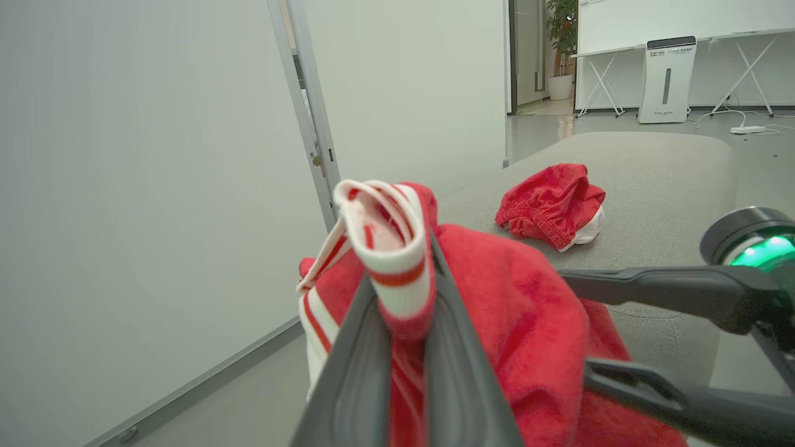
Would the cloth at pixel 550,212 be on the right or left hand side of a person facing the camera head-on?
left
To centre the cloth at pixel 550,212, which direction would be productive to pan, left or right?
right
